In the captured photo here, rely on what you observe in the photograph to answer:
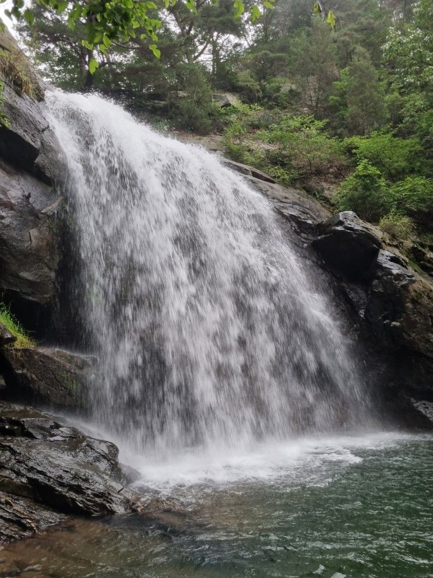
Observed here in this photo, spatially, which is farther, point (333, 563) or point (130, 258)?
point (130, 258)

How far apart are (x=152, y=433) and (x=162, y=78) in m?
15.5

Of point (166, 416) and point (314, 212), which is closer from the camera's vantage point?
point (166, 416)

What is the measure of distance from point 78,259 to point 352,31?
949 inches

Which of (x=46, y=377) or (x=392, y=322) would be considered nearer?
(x=46, y=377)

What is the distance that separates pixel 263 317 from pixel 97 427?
442cm

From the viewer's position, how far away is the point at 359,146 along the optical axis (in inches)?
569

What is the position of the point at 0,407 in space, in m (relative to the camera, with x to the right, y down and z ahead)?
(-2.92, 1.60, 5.28)

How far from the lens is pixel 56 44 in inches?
632

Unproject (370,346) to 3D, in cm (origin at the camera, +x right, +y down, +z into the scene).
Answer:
(381, 142, 964)

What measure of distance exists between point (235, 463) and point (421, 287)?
6.13 m

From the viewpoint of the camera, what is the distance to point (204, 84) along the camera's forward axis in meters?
17.4

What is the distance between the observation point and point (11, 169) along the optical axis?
280 inches

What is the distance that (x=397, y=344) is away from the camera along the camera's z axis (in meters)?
9.12

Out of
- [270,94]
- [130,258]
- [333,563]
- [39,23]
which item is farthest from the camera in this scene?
[270,94]

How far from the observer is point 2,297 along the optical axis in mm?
6488

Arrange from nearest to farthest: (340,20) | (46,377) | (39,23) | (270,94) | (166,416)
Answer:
(46,377) → (166,416) → (39,23) → (270,94) → (340,20)

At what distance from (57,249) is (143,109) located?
12290 mm

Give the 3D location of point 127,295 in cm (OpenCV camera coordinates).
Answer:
(-182, 13, 802)

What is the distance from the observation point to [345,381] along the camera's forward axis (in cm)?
916

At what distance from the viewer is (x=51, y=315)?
7.14 m

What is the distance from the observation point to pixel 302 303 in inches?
388

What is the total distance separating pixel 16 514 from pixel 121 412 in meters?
3.24
